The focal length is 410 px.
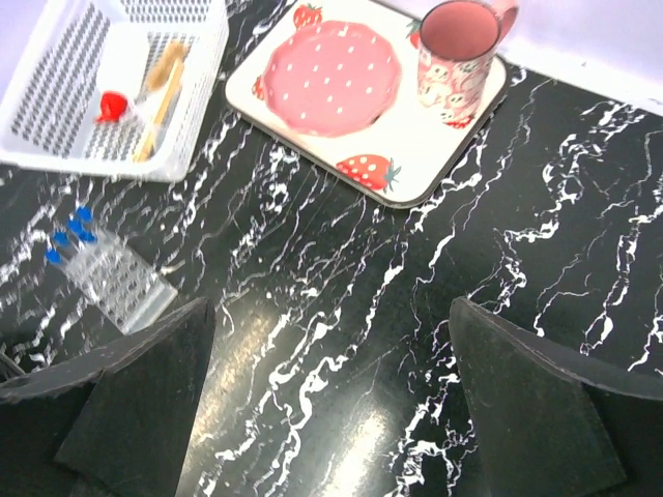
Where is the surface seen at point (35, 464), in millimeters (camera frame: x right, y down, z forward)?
(-46, 32, 61)

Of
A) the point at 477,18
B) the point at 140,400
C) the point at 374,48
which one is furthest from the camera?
the point at 374,48

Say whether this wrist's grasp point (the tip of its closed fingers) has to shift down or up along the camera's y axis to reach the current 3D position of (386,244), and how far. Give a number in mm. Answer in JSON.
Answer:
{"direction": "up", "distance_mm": 29}

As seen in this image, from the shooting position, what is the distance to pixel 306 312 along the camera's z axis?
1.631 feet

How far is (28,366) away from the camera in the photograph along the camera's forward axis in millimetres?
532

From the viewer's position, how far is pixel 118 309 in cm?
53.0

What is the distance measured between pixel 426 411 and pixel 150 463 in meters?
0.396

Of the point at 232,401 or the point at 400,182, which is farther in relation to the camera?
the point at 400,182

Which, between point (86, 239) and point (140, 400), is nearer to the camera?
point (140, 400)

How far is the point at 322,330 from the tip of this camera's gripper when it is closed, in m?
0.346

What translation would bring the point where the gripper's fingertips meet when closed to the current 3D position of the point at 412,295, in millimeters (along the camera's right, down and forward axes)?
(94, 31, 334)

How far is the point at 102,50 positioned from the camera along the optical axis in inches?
25.28

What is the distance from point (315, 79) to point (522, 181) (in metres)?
0.318

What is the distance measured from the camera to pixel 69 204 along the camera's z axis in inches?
23.59

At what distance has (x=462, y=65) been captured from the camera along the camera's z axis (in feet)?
1.421

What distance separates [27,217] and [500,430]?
71.9cm

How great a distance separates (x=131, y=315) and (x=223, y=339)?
0.121 meters

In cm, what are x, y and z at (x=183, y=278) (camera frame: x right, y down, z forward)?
(-20.1, 3.3, 53.5)

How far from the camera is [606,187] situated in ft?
1.597

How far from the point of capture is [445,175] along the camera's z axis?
522 mm

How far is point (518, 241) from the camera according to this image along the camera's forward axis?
483 mm

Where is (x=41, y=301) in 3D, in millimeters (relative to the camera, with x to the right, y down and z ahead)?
(-408, 68, 558)

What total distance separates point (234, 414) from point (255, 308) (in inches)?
5.00

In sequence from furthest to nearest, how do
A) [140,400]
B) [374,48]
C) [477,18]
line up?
1. [374,48]
2. [477,18]
3. [140,400]

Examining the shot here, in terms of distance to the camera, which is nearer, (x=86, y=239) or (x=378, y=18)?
(x=86, y=239)

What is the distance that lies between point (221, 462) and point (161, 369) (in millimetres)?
424

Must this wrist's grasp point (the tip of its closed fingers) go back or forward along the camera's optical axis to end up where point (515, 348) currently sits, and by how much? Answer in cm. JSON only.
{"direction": "back", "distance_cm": 5.5}
